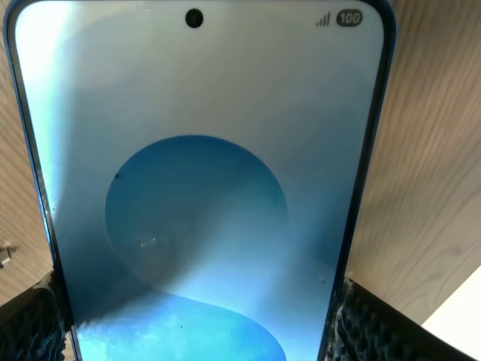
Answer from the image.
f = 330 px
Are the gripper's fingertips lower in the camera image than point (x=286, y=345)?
no
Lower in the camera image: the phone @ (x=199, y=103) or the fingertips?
the fingertips
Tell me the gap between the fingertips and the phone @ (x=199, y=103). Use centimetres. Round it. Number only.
6
